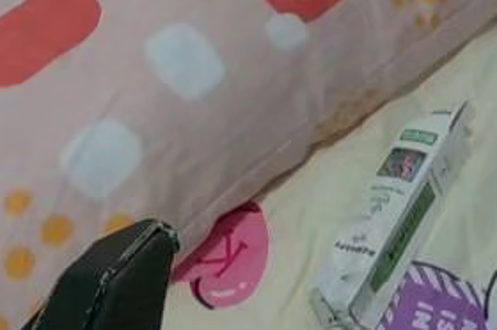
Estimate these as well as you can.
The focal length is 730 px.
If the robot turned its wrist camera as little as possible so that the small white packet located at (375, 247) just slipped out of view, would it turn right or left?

Left

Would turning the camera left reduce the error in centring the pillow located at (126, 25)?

Yes

